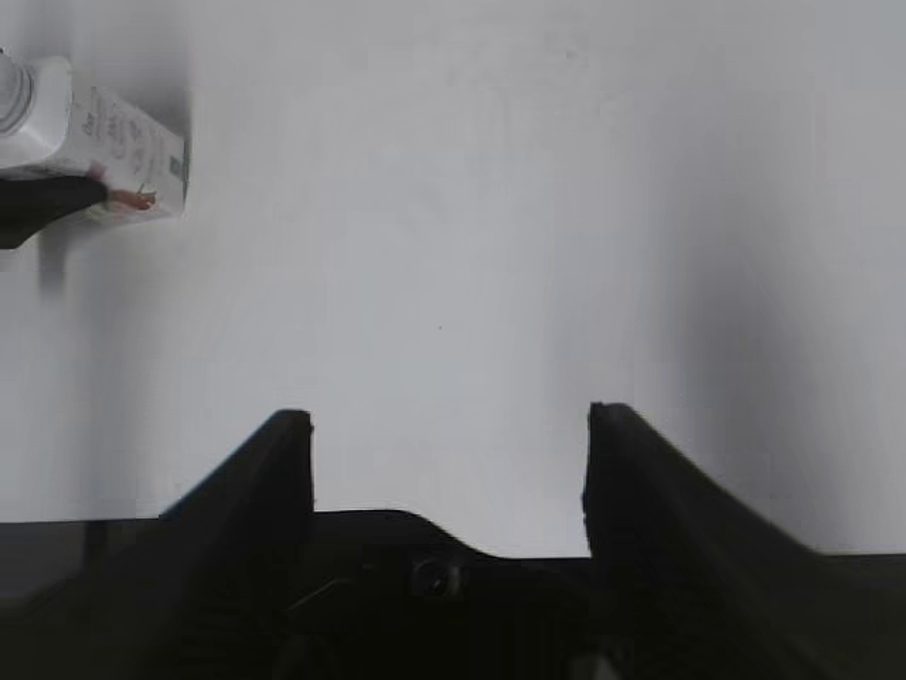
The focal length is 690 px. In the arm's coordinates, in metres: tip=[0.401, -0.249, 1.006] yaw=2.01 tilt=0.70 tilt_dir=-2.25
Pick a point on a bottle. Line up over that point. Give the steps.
Bottle: at (113, 142)
Spot straight below the gripper: (604, 450)
Offset right in the image ≈ -0.241 m
Offset up in the image ≈ 0.163 m
Image right, in the arm's axes = (cos(yaw), sin(yaw)) = (cos(2.01), sin(2.01)) = (-0.425, 0.905)
Image up, in the arm's axes = (-sin(yaw), cos(yaw)) = (-0.905, -0.425)
Move = offset right · image right + offset up · image up = -0.241 · (-0.425, 0.905) + 0.163 · (-0.905, -0.425) = (-0.045, -0.287) m
New position = tip + move = (0.401, -0.249) + (-0.045, -0.287) = (0.356, -0.536) m
Distance to move = √((-0.045)² + (-0.287)²) = 0.291 m
Lined up before the move (within 0.02 m)? 0.291 ≥ 0.02, so no
